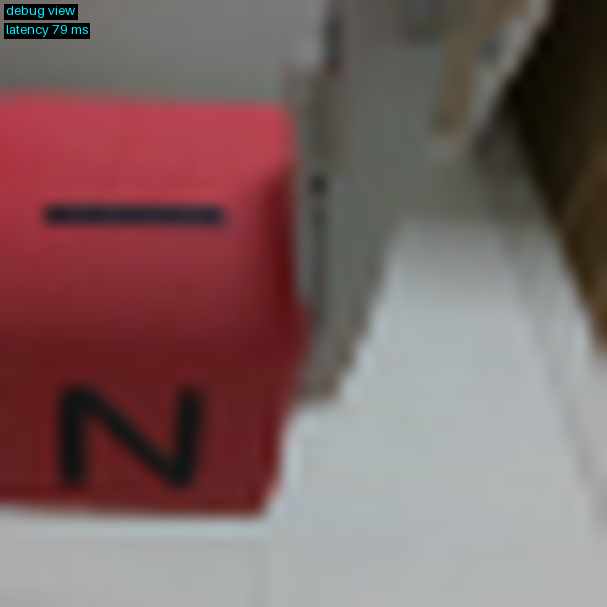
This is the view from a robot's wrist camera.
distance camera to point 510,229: 350 mm
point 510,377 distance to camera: 319 mm
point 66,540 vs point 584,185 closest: point 66,540
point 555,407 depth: 317 mm
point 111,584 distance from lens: 255 mm
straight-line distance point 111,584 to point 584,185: 166 mm
